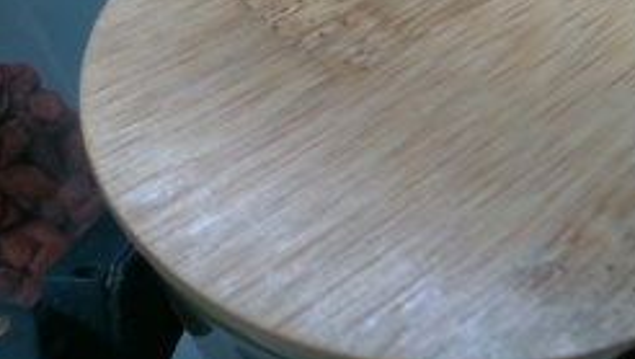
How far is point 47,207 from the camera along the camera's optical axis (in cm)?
12.1

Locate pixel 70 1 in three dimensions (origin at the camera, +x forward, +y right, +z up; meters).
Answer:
(0.208, -0.091, 0.066)

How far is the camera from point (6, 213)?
0.371 ft

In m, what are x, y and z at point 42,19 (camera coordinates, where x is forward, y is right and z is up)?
(0.204, -0.099, 0.058)

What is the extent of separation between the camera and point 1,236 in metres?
0.115

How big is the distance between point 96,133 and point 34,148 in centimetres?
8.0

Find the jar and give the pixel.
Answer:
(432, 120)

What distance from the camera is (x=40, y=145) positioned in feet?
0.372

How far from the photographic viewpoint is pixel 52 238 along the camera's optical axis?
12.6 cm

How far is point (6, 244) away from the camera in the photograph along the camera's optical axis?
117 millimetres

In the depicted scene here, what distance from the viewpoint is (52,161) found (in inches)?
4.66

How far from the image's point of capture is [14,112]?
4.14 inches
